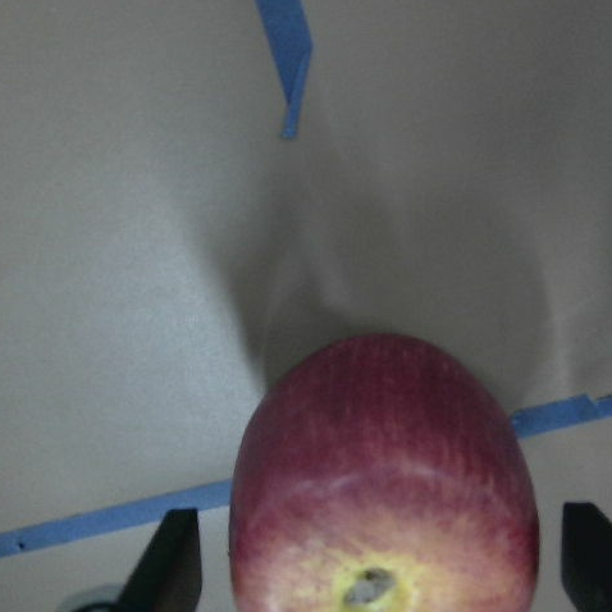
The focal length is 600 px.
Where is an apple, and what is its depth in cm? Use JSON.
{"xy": [383, 497], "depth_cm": 12.2}
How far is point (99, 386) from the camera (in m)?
0.177
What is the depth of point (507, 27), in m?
0.138
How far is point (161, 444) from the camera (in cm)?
18.5
